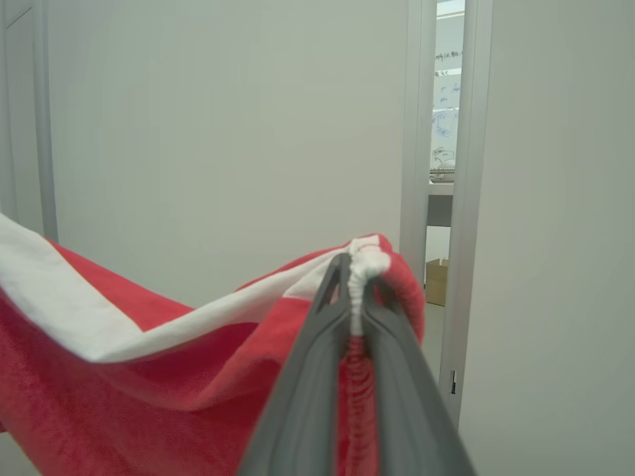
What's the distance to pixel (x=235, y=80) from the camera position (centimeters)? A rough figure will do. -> Estimated at 59 centimeters.
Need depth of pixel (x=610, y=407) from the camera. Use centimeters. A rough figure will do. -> Approximately 36 centimeters.
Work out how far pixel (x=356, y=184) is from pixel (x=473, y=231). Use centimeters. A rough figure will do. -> Around 19 centimeters.
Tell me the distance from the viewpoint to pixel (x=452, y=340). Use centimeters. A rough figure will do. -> Estimated at 44 centimeters.
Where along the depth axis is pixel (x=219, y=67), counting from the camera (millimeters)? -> Around 605 millimeters.
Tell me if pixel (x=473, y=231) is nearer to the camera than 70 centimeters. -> yes
